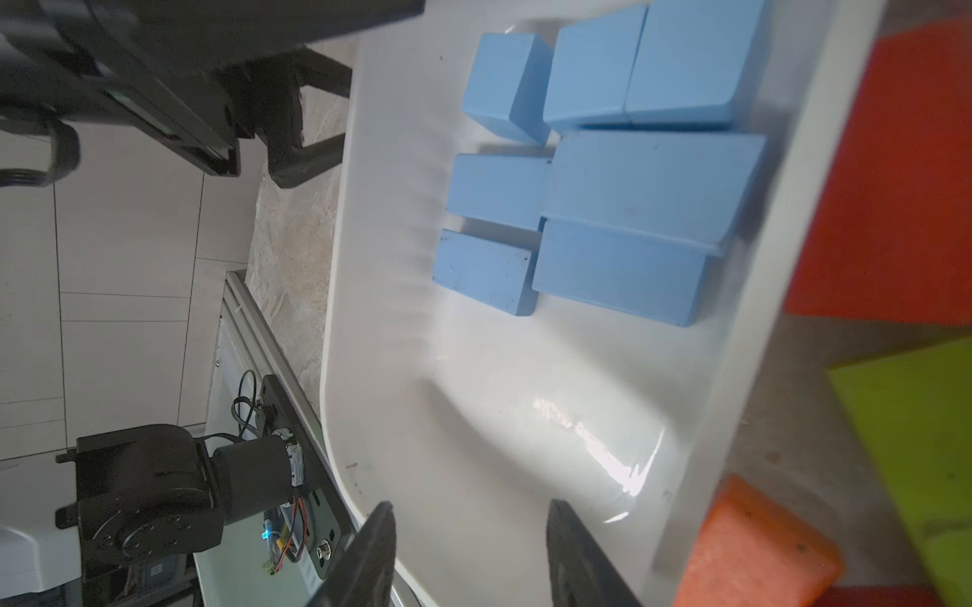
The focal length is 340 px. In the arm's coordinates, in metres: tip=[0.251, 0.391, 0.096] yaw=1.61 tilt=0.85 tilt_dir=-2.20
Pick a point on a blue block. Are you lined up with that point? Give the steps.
Blue block: at (666, 186)
Where the gripper would land if lowered vertically: (589, 446)
Offset right in the image: about 0.038 m
Offset up in the image: about 0.091 m
Image right, in the arm's axes = (cos(yaw), sin(yaw)) = (cos(1.61), sin(1.61)) = (-0.039, 0.999)
Image up, in the arm's axes = (-sin(yaw), cos(yaw)) = (-0.999, -0.039)
Move = offset right * image right + offset up * image up = 0.038 * (-0.039, 0.999) + 0.091 * (-0.999, -0.039) = (-0.092, 0.034) m
Target = tip + move = (0.251, 0.391) + (-0.092, 0.034) = (0.159, 0.425) m
Distance to move = sqrt((-0.092)^2 + 0.034^2) = 0.098 m
Lined up (within 0.02 m)? 0.098 >= 0.02, so no
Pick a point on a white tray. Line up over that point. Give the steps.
White tray: at (487, 412)
Where the gripper would land if lowered vertically: (589, 446)
Offset right in the image: about -0.057 m
Offset up in the image: about 0.006 m
Image right, in the arm's axes = (cos(yaw), sin(yaw)) = (cos(1.61), sin(1.61)) = (-0.039, 0.999)
Image up, in the arm's axes = (-sin(yaw), cos(yaw)) = (-0.999, -0.039)
Move = offset right * image right + offset up * image up = -0.057 * (-0.039, 0.999) + 0.006 * (-0.999, -0.039) = (-0.004, -0.057) m
Target = tip + move = (0.251, 0.391) + (-0.004, -0.057) = (0.247, 0.334) m
Distance to move = sqrt((-0.004)^2 + (-0.057)^2) = 0.057 m
Lined up before the move (within 0.02 m)? 0.057 >= 0.02, so no
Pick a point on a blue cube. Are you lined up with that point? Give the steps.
Blue cube: at (703, 51)
Where the gripper would land if lowered vertically: (589, 446)
Offset right in the image: about 0.049 m
Offset up in the image: about 0.123 m
Image right, in the arm's axes = (cos(yaw), sin(yaw)) = (cos(1.61), sin(1.61)) = (-0.039, 0.999)
Image up, in the arm's axes = (-sin(yaw), cos(yaw)) = (-0.999, -0.039)
Move = offset right * image right + offset up * image up = 0.049 * (-0.039, 0.999) + 0.123 * (-0.999, -0.039) = (-0.125, 0.044) m
Target = tip + move = (0.251, 0.391) + (-0.125, 0.044) = (0.126, 0.435) m
Distance to move = sqrt((-0.125)^2 + 0.044^2) = 0.133 m
Lined up (within 0.02 m)? 0.133 >= 0.02, so no
